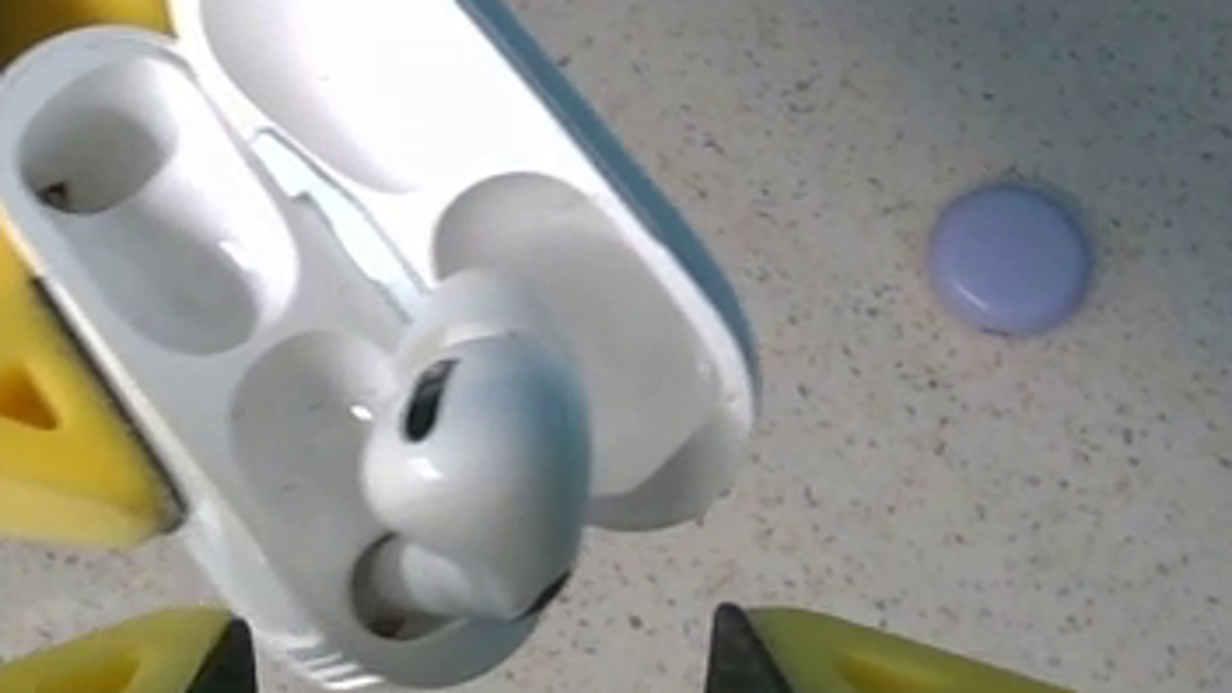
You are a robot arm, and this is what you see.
object width the flat round purple disc ... 5.0 centimetres
more distant: the earbud or the case ... the case
the flat round purple disc seen at [1013, 260] distance from the earbud seen at [488, 484] ... 38.7 centimetres
